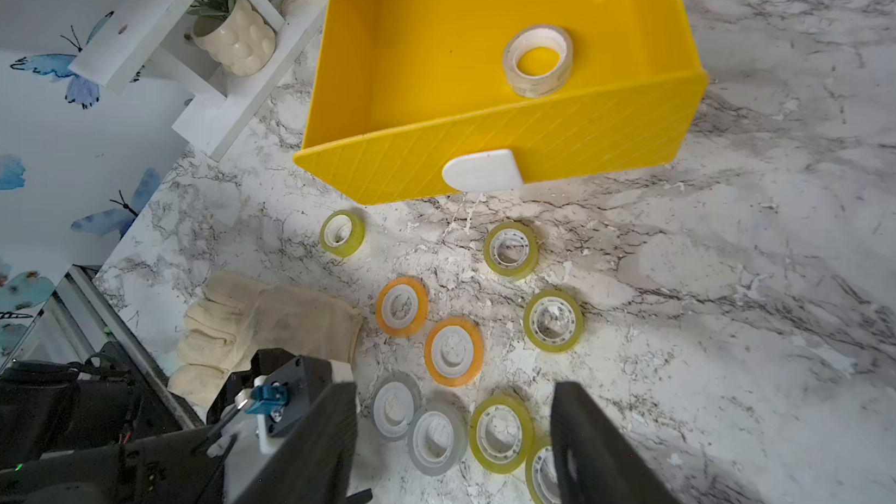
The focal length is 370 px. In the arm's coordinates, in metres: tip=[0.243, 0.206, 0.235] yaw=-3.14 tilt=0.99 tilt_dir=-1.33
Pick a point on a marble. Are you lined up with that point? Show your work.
Marble: at (757, 267)
Where the gripper would land if lowered straight down: (546, 408)
Offset right in the picture ~ 0.166 m
Offset up in the picture ~ 0.089 m
Picture right, in the arm's axes = (cos(yaw), sin(yaw)) = (cos(-3.14), sin(-3.14)) = (-1.000, -0.002)
Picture up, in the arm's axes = (-sin(yaw), cos(yaw)) = (0.002, -1.000)
Move = offset right * picture right + offset up * picture up = 0.166 * (-1.000, -0.002) + 0.089 * (0.002, -1.000) = (-0.166, -0.089) m
New position = tip + move = (0.243, 0.206) + (-0.166, -0.089) = (0.077, 0.117) m
Distance to move = sqrt((-0.166)**2 + (-0.089)**2) = 0.188 m
Lined up (within 0.02 m)? 0.188 >= 0.02, so no
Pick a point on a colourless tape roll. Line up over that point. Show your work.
Colourless tape roll: at (344, 226)
Where the gripper would land if lowered straight down: (546, 408)
Offset right in the picture ~ -0.210 m
Offset up in the picture ~ 0.173 m
Picture right, in the arm's axes = (cos(yaw), sin(yaw)) = (cos(-3.14), sin(-3.14)) = (-1.000, -0.002)
Picture up, in the arm's axes = (-sin(yaw), cos(yaw)) = (0.002, -1.000)
Move = offset right * picture right + offset up * picture up = -0.210 * (-1.000, -0.002) + 0.173 * (0.002, -1.000) = (0.210, -0.173) m
New position = tip + move = (0.243, 0.206) + (0.210, -0.173) = (0.453, 0.033) m
Distance to move = sqrt(0.210**2 + (-0.173)**2) = 0.272 m
Already lined up (within 0.02 m)? 0.272 >= 0.02, so no
